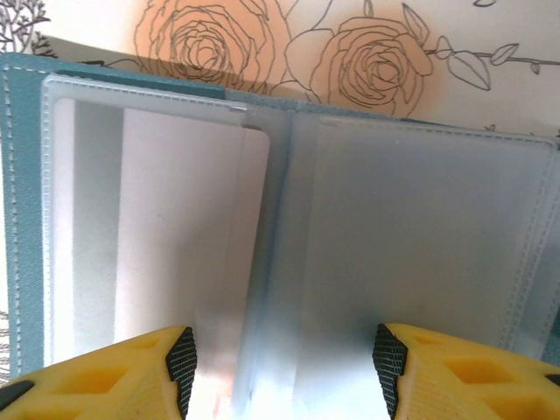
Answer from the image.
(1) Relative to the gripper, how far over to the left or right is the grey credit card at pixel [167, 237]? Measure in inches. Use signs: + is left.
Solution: +1.2
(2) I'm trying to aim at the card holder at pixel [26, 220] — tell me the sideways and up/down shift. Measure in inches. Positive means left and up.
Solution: +2.8, +1.2
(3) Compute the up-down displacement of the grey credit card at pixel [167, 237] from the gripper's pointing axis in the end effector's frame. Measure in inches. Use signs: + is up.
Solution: +1.1
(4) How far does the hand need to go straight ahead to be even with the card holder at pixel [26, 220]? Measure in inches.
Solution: 0.6
